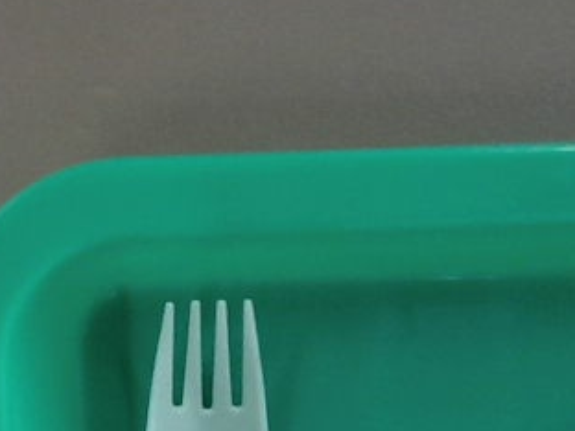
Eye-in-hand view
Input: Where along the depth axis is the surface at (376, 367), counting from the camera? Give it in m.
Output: ~0.184m
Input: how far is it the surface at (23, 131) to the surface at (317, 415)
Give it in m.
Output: ~0.087m
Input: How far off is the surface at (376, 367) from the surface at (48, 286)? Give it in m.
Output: ~0.073m
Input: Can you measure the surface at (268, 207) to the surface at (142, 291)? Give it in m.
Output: ~0.041m
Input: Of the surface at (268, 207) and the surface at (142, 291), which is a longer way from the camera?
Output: The surface at (142, 291)
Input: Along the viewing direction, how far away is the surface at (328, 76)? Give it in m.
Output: ~0.188m
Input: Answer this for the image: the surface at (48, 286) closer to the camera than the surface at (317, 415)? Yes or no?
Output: Yes
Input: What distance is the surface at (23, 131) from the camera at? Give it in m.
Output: ~0.179m
